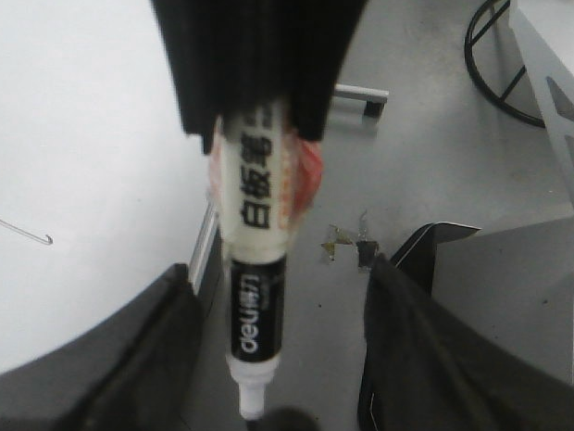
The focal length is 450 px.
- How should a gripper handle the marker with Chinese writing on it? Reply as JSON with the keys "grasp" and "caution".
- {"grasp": "Close the fingers gently on both sides of the barrel", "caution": "Keep a steady hold so it does not slip and fall to the floor"}
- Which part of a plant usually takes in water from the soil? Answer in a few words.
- The roots
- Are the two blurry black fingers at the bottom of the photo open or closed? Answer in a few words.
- Open, with a gap between them
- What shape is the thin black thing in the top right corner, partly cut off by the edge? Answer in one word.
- Circular
- What is the distance between the camera and the grey floor located at (x=431, y=177)? No need to be exact.
- 1254mm
